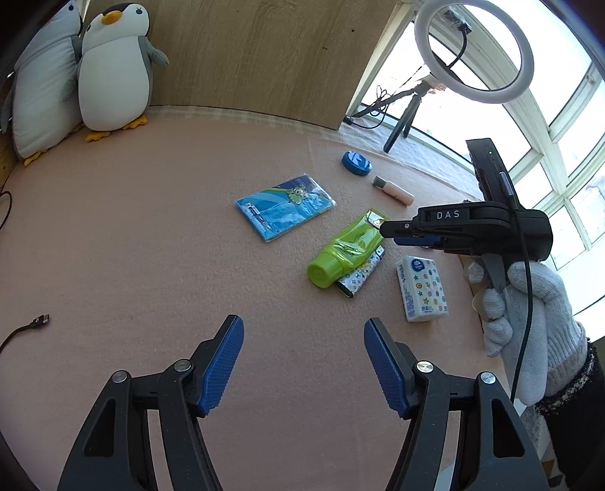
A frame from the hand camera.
Does the blue packet at (x=284, y=206) appear deeper in the image than the pink bench at (x=151, y=246)? Answer: yes
Does the green tube at (x=346, y=249) appear deeper in the image than the spot at pixel (x=407, y=111)? Answer: no
Does the spot at pixel (x=321, y=314) appear deeper in the image than the spot at pixel (x=307, y=138)? Answer: no
Does the spot at pixel (x=290, y=285) appear deeper in the image than the spot at pixel (x=325, y=403)? Answer: yes
Does the spot at pixel (x=144, y=338) appear deeper in the image than the spot at pixel (x=149, y=257)? Answer: no
In three-dimensional space, how far apart are the green tube at (x=346, y=249) and the spot at pixel (x=290, y=285)? Answer: approx. 68 mm
How far off is the spot at pixel (x=149, y=257) from the pink bench at (x=151, y=246)? Answer: approx. 12 mm
What's the as-the-crow-flies distance from the spot at pixel (x=407, y=111) to the blue packet at (x=284, y=206)? Answer: approx. 383 mm
